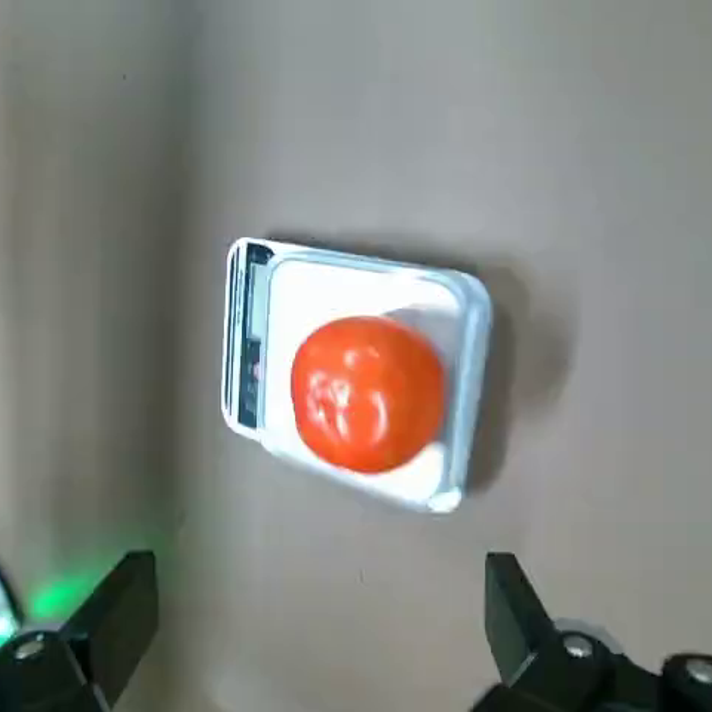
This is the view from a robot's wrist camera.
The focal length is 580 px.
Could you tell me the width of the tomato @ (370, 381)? 8.0cm
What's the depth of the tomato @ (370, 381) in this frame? 28.0cm
